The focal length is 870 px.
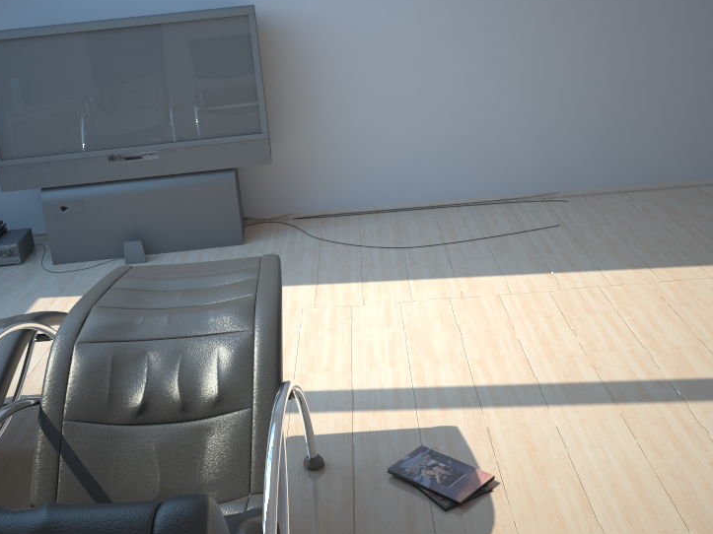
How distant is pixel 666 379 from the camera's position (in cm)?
353

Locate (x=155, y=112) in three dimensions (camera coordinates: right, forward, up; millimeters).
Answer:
(-1226, 5262, 941)

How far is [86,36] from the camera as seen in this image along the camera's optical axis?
16.6 ft

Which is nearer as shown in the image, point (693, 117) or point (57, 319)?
point (57, 319)

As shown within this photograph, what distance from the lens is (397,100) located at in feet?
18.7

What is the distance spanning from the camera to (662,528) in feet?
8.82

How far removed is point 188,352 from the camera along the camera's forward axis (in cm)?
263

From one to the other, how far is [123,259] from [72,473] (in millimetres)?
3173

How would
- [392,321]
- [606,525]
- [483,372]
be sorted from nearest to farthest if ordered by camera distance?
[606,525] → [483,372] → [392,321]

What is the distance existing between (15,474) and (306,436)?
1.13 metres

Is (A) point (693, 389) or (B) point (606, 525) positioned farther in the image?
(A) point (693, 389)

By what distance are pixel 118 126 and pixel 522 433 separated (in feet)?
10.6

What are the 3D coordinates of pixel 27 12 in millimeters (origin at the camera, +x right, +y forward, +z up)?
(-2110, 5479, 1633)

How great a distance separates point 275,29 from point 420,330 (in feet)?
8.00

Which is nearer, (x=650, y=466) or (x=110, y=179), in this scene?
(x=650, y=466)

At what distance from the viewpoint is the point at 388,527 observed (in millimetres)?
2780

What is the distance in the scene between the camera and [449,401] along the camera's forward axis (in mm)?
3494

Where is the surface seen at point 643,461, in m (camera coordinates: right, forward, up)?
(0.97, 3.02, -0.66)

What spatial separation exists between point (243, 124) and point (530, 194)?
2.00m

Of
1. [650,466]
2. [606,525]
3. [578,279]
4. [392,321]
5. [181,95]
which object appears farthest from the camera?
[181,95]

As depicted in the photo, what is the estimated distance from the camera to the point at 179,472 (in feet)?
7.97

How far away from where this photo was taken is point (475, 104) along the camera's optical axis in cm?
573

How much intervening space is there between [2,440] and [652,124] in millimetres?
4392
